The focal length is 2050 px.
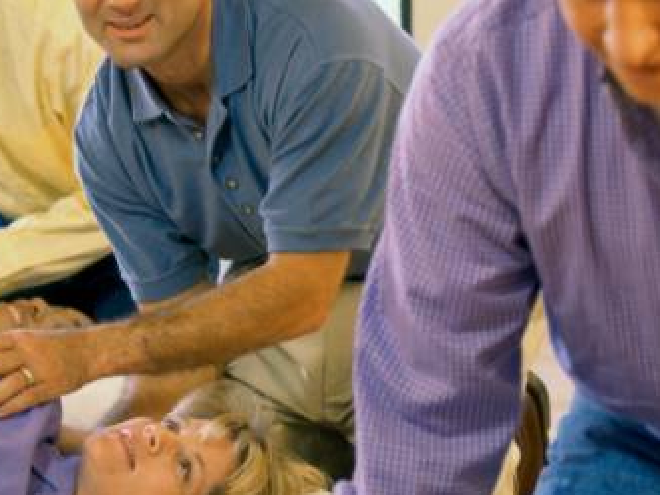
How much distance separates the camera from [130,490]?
2.58 metres

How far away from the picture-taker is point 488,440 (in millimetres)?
1865

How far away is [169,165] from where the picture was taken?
298cm

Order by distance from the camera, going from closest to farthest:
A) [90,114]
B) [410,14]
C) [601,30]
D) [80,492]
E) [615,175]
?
[601,30] < [615,175] < [80,492] < [90,114] < [410,14]

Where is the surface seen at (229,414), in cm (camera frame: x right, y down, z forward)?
(-14, 23, 275)

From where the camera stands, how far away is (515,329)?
1847 mm

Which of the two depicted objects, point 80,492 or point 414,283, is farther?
point 80,492

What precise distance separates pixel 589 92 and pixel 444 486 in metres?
0.40

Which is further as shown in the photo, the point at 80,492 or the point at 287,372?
the point at 287,372

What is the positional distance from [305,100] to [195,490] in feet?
1.92

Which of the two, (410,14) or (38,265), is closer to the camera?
(38,265)

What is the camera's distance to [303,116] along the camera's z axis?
2.85 meters

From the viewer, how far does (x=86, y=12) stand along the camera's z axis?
2.90 m

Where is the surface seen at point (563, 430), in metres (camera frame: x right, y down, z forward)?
(0.24, 0.19, 2.09)

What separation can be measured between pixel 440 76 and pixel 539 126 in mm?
98

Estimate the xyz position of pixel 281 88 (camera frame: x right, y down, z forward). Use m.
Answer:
(-0.07, -0.22, 2.86)

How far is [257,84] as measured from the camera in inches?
113

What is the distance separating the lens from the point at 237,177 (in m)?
2.96

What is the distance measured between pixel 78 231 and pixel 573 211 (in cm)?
186

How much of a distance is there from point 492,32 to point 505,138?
9cm

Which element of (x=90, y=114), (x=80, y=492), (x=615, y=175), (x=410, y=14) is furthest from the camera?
(x=410, y=14)

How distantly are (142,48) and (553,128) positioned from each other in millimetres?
1210

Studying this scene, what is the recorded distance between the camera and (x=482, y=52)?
68.4 inches
